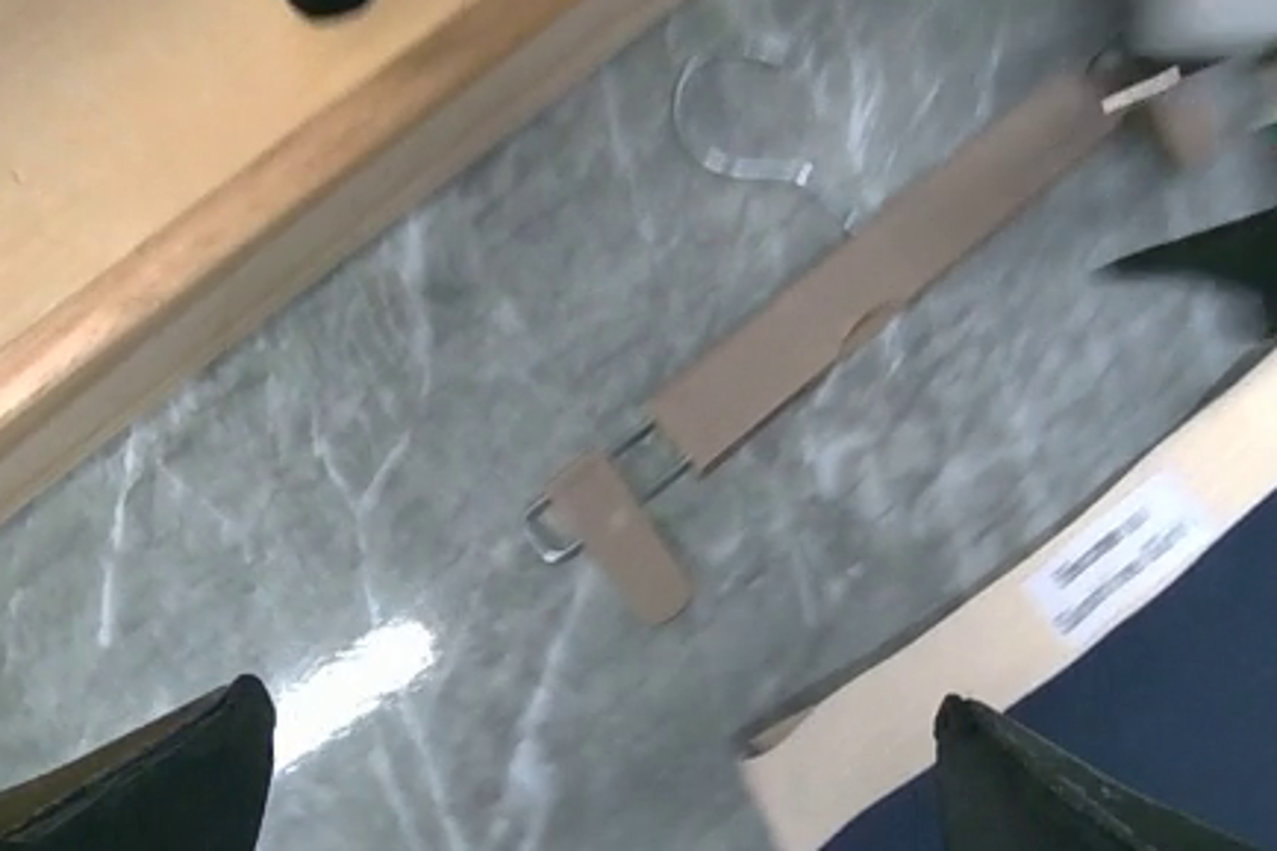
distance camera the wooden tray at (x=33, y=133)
About 34.7 centimetres.
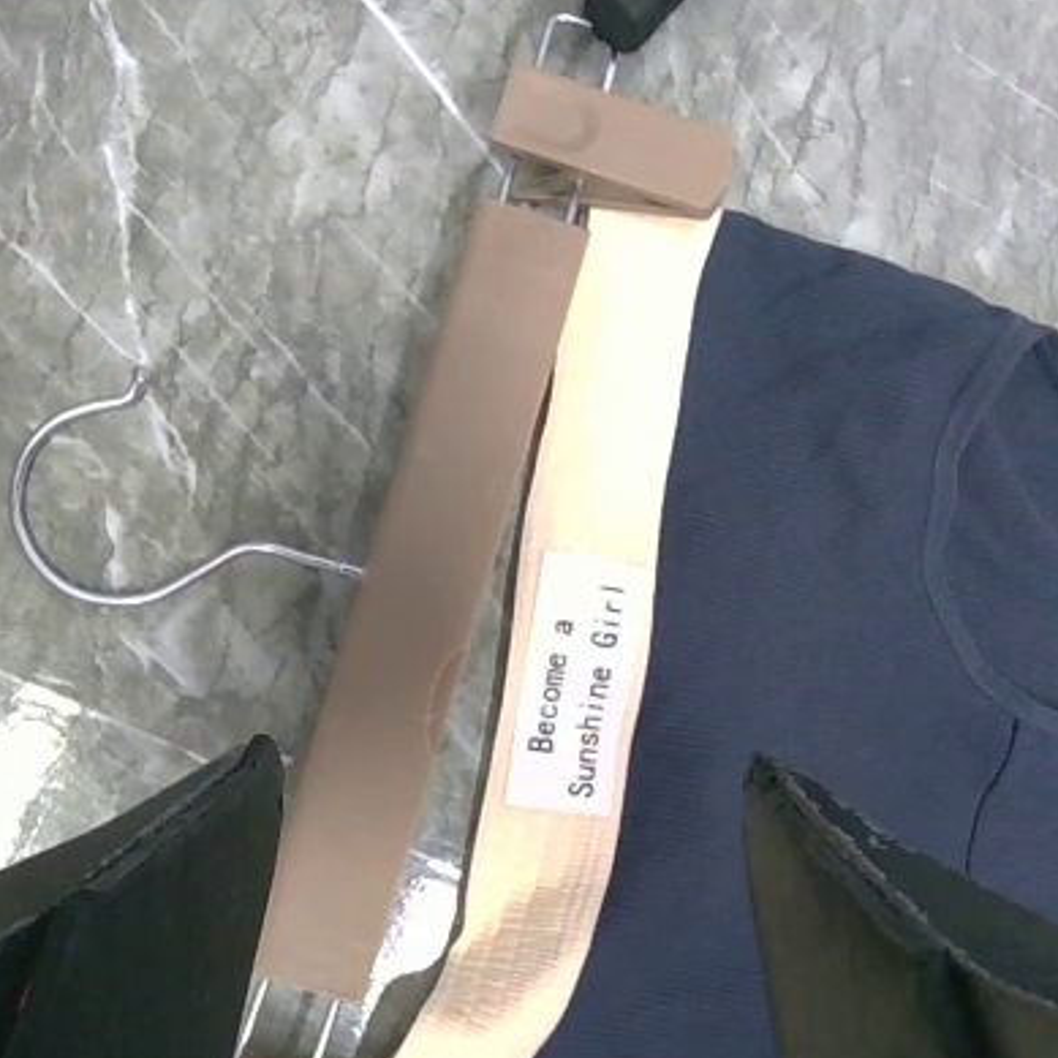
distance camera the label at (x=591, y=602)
About 27.2 centimetres.
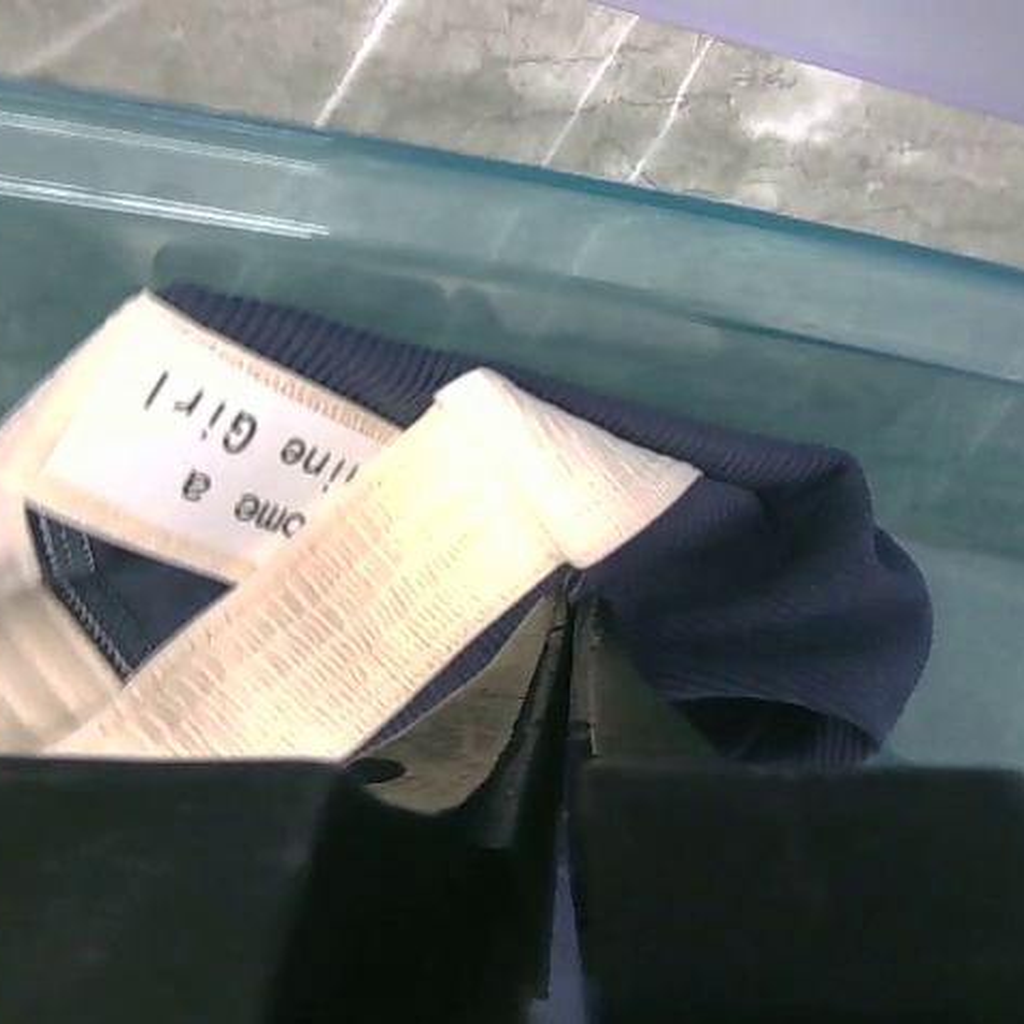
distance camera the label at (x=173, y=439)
About 15.9 centimetres.
